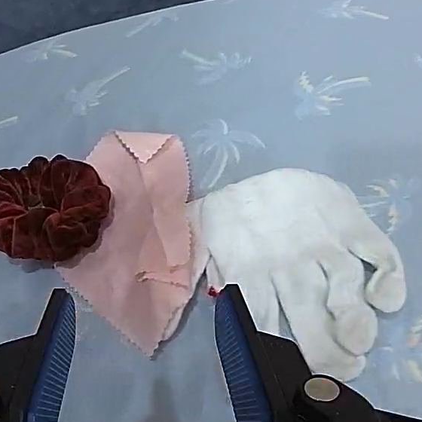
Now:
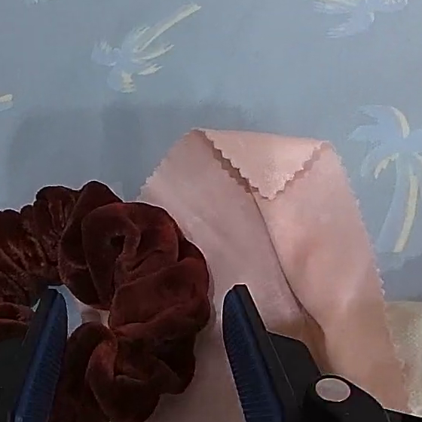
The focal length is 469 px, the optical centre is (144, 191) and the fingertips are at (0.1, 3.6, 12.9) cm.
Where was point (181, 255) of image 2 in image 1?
[97, 184]
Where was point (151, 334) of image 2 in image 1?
[78, 213]
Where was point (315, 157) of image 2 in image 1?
[167, 142]
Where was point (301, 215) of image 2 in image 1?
[157, 170]
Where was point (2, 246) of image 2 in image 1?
[11, 183]
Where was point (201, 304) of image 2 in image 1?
[103, 204]
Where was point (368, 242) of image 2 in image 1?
[188, 181]
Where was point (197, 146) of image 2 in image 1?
[112, 139]
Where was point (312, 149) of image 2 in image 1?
[166, 138]
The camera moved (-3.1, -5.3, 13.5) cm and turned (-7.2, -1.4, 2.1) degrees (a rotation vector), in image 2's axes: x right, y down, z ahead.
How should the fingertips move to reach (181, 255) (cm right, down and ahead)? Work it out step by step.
Match in image 1: (97, 184)
Lens distortion: small
Corrected for the turn = (97, 184) rotated by (7.2, 1.4, -2.1) degrees = (107, 126)
Parallax in y = 126 - 255 = -129 px
Pixels from centre = 126 - 191 = -65 px
Depth = (focal length × move down - pixels from centre × move ahead) / parallax = (469 × (-5.3) - (-65) × 13.5) / (-129) = (-2485.7 - (-877.5)) / (-129) = -1608.2 / (-129) = 12.5 cm
Right of the camera = (x - centre x) × depth / focal length = (181 - 144) × 12.5 / 469 = 1.0 cm
Down from the camera = (y - centre y) × depth / focal length = (255 - 191) × 12.5 / 469 = 1.7 cm
Offset = (right, down, depth) - fingertips = (1.0, 1.7, 12.5) - (0.1, 3.6, 12.9) = (0.9, -1.9, -0.4) cm
Is that point where the fingertips would close? no
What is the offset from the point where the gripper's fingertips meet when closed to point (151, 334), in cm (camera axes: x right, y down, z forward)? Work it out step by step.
Match in image 1: (78, 213)
Lens distortion: small
Corrected for the turn = (78, 213) rotated by (7.2, 1.4, -2.1) degrees = (89, 156)
Parallax in y = 156 - 334 = -178 px
Pixels from centre = 156 - 191 = -35 px
Depth = (focal length × move down - pixels from centre × move ahead) / parallax = (469 × (-5.3) - (-35) × 13.5) / (-178) = (-2485.7 - (-472.5)) / (-178) = -2013.2 / (-178) = 11.3 cm
Right of the camera = (x - centre x) × depth / focal length = (151 - 144) × 11.3 / 469 = 0.2 cm
Down from the camera = (y - centre y) × depth / focal length = (334 - 191) × 11.3 / 469 = 3.4 cm
Offset = (right, down, depth) - fingertips = (0.2, 3.4, 11.3) - (0.1, 3.6, 12.9) = (0.1, -0.2, -1.6) cm
Is that point where the fingertips would close? yes
